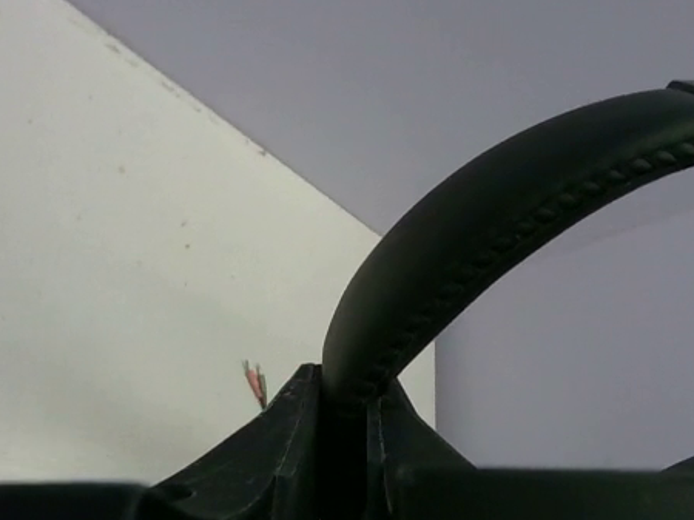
Find the depth of the spot at pixel (104,377).
21.9 inches, roughly.
Find the depth of the spot at pixel (494,176).
4.0 inches, roughly.
Find the depth of the spot at pixel (159,158).
26.7 inches, roughly.
Find the depth of the spot at pixel (406,455).
3.4 inches, roughly.
